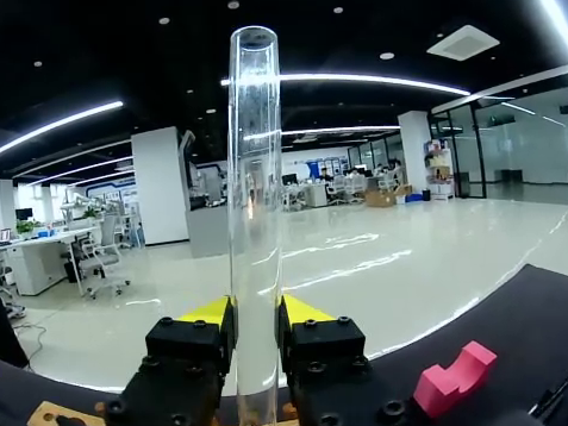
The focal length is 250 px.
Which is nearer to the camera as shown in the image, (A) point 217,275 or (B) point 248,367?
(B) point 248,367

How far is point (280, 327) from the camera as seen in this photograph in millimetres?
99

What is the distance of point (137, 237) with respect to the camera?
178.75 inches

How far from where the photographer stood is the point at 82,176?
182.37 inches

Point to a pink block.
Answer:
(456, 380)

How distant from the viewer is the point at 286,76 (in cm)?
343.1

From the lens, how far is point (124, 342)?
1.426 meters

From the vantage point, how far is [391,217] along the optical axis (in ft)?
15.098

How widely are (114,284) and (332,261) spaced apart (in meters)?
2.603

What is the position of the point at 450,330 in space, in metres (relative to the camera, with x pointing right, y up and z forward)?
(0.233, -0.161, 0.263)

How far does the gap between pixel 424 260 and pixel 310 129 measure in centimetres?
366.8

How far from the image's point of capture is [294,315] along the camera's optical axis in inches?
3.67

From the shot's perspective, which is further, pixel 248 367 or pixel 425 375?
pixel 425 375

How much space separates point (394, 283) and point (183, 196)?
13.151 feet

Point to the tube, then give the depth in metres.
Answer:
(253,168), 0.094 metres

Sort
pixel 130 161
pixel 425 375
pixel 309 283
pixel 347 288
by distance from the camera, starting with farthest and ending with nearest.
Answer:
pixel 130 161 > pixel 309 283 > pixel 347 288 > pixel 425 375

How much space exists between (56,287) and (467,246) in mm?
5382

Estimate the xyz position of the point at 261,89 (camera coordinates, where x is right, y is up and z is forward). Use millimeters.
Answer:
(-8, 49, 92)

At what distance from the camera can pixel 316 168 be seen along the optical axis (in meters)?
5.452
